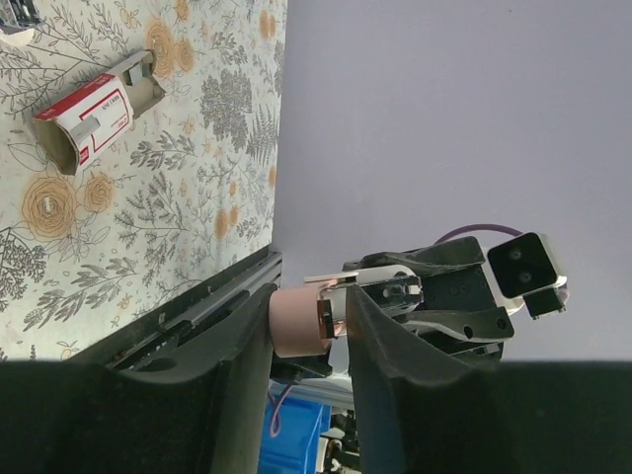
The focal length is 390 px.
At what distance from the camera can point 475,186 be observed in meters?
0.72

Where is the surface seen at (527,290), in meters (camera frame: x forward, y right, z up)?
(0.281, 0.154, -0.036)

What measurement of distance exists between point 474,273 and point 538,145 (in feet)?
1.77

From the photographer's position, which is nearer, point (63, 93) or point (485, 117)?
point (63, 93)

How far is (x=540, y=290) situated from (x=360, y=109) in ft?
1.77

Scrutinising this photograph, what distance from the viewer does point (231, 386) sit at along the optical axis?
66 millimetres

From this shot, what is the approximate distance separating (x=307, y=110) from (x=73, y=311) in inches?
22.91

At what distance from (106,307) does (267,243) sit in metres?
0.41

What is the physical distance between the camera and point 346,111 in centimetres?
73.1

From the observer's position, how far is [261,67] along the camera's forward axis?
569 millimetres

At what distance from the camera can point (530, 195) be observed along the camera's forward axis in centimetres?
70.3

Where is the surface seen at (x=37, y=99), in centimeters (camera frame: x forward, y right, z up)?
(22.1, -16.4, 8.3)

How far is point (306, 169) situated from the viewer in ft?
2.51

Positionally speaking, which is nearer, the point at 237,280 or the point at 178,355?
the point at 178,355

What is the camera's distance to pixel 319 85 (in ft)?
2.39

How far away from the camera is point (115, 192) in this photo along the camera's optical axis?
294 mm

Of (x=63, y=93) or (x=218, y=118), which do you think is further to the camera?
(x=218, y=118)

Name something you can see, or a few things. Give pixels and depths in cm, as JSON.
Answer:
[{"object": "staple box", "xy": [94, 118], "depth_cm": 24.0}]
